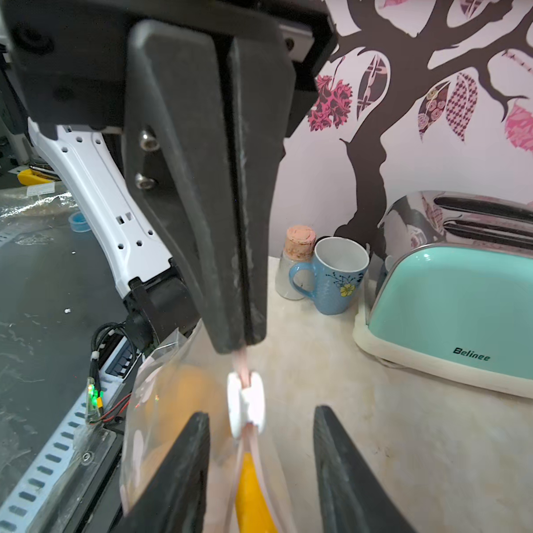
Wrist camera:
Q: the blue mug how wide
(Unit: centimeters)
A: 11.1 centimetres.
